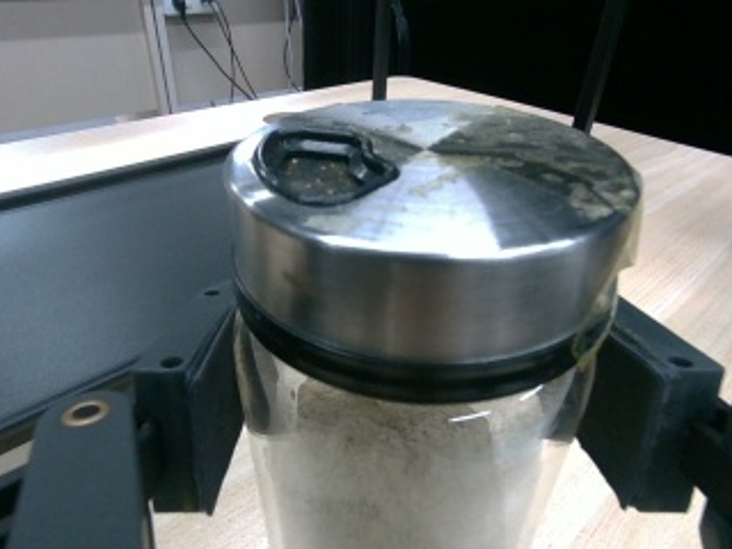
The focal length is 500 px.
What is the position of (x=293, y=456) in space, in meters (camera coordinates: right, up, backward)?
(-0.011, -0.027, -0.074)

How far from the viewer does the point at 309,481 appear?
7.4 cm

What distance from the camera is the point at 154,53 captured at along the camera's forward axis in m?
1.48

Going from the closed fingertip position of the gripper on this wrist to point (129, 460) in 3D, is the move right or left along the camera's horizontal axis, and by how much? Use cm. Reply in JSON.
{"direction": "left", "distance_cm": 3.4}

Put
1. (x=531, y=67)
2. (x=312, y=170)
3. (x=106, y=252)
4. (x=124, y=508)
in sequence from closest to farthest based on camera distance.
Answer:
(x=124, y=508) < (x=312, y=170) < (x=106, y=252) < (x=531, y=67)

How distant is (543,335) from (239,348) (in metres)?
0.05

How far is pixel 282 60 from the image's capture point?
5.853 ft

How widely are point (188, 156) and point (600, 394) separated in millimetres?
446

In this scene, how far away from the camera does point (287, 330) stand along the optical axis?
0.209 ft

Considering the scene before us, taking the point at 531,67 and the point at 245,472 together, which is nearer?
the point at 245,472

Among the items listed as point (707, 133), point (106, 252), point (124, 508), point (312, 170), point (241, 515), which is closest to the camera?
point (124, 508)

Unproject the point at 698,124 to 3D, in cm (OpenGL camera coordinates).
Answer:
(54.1, 24.4, -80.9)

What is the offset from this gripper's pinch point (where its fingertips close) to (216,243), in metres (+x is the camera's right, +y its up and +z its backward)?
(-0.110, 0.028, -0.222)

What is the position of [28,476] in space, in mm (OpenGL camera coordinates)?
(-36, -22, -52)

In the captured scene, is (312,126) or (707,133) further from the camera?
(707,133)

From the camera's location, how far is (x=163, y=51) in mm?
1486

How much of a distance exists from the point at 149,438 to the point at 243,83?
72.13 inches

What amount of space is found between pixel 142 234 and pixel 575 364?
0.33m

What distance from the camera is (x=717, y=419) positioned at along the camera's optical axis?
0.234 ft

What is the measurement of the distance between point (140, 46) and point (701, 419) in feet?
5.63

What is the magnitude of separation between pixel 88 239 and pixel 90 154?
0.652 feet

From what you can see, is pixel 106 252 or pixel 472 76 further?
pixel 472 76

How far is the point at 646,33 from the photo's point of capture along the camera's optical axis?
2.693 feet

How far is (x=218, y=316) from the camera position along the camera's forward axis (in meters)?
0.08

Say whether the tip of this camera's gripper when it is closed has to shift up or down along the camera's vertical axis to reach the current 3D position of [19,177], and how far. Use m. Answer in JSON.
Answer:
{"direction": "up", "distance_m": 0.093}

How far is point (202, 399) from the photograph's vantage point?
0.233ft

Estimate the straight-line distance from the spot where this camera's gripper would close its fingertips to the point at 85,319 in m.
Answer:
0.22
